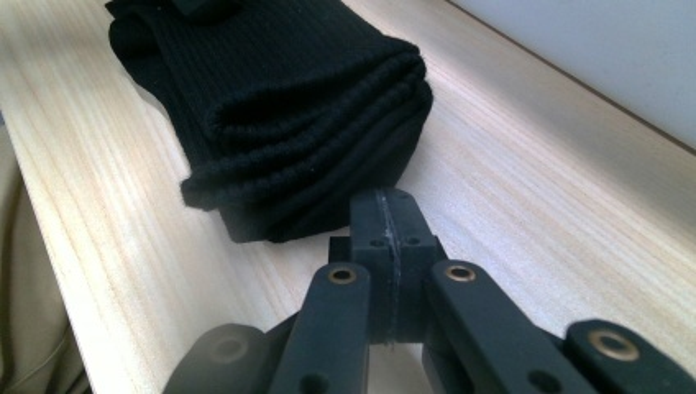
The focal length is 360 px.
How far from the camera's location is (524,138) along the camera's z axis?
0.415 feet

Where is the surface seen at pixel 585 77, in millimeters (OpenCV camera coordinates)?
(87, -44, 130)

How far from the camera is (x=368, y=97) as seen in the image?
0.330 feet

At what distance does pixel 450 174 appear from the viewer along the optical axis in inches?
4.83

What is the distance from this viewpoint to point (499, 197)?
0.382 ft

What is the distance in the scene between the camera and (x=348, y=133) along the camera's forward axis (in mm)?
106

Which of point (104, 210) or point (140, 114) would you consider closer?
point (104, 210)

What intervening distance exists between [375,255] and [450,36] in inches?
4.91

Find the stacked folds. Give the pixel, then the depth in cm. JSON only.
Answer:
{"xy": [286, 99], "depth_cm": 10.0}

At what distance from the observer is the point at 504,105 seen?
5.30 inches

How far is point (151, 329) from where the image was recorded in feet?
0.347

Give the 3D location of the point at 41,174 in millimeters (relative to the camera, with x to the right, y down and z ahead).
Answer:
(-121, -9, 140)

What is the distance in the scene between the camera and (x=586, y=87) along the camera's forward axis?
0.134 m

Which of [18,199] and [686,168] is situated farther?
[18,199]

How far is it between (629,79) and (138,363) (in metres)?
0.176

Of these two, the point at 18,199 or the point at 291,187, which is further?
the point at 18,199

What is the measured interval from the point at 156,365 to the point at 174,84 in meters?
0.102
